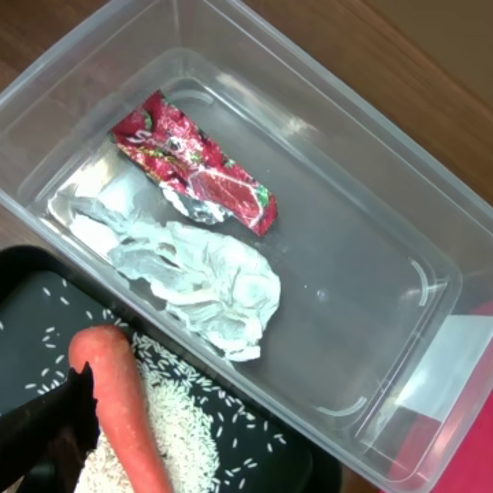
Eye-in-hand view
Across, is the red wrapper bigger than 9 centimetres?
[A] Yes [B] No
B
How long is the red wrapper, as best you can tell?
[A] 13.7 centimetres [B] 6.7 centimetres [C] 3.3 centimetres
A
